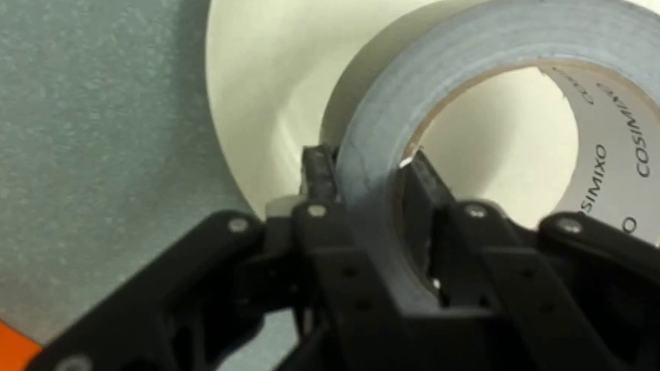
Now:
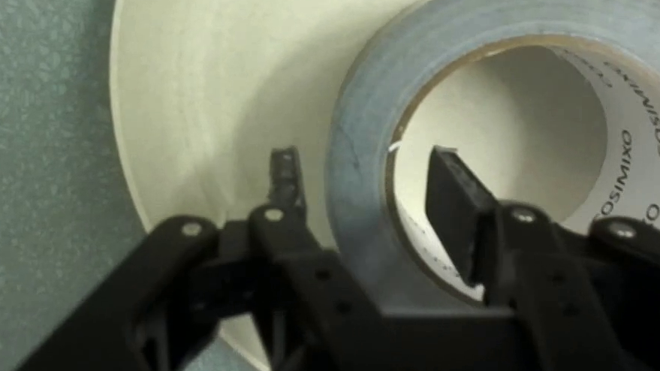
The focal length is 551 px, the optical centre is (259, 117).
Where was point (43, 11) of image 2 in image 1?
[149, 21]
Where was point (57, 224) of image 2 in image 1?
[165, 185]
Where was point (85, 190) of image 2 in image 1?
[187, 159]
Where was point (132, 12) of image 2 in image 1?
[227, 26]
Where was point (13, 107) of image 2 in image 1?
[128, 96]
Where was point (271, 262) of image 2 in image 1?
on the gripper
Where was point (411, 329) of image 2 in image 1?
on the gripper
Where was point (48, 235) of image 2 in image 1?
[158, 194]
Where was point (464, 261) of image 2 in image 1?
on the gripper
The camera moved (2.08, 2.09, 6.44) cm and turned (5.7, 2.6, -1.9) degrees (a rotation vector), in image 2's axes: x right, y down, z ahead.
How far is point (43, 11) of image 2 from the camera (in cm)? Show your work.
Same point in image 1: (149, 21)
Lens distortion: small
Corrected for the turn = (149, 21) rotated by (-5.7, -2.6, 1.9) degrees = (127, 72)
Disparity in x = 127 - 43 = 84 px
Pixels from centre = 127 - 259 = -132 px
Depth = (focal length · move right - pixels from centre · move ahead) / disparity = (551 · 2.08 - (-132) · 6.44) / 84 = (1146.08 - (-850.08)) / 84 = 1996.16 / 84 = 23.8 cm
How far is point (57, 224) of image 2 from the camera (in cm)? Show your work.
Same point in image 1: (165, 185)
Lens distortion: small
Corrected for the turn = (165, 185) rotated by (-5.7, -2.6, 1.9) degrees = (134, 239)
Disparity in x = 134 - 57 = 77 px
Pixels from centre = 134 - 259 = -125 px
Depth = (focal length · move right - pixels from centre · move ahead) / disparity = (551 · 2.08 - (-125) · 6.44) / 77 = (1146.08 - (-805)) / 77 = 1951.08 / 77 = 25.3 cm
